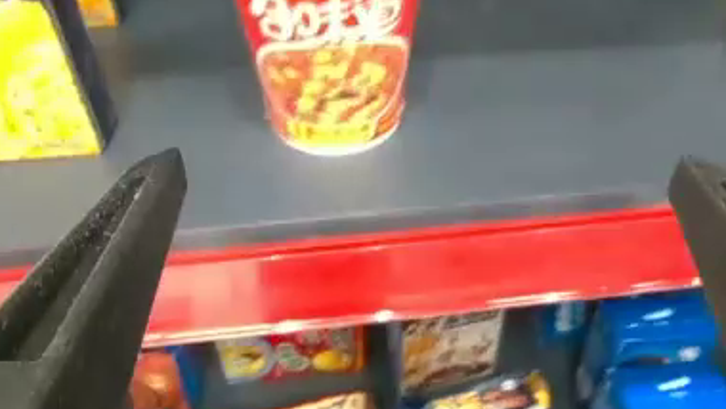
Find the distance between the spot at x=465, y=25 and the spot at x=98, y=360. Report lengths in mm. Don't use digits.
Three hundred thirty-seven millimetres.
Give me the direct distance from the spot at x=474, y=14 to the spot at x=400, y=37. Report lengths in mm. Don't use digits.
One hundred forty-seven millimetres.
At what distance from the camera does the spot at x=258, y=37 appear, in mm? Don't use digits.
Two hundred sixty-one millimetres.
depth of the spot at x=400, y=37
Report lengths in mm. Don't use digits.
Two hundred sixty-five millimetres.
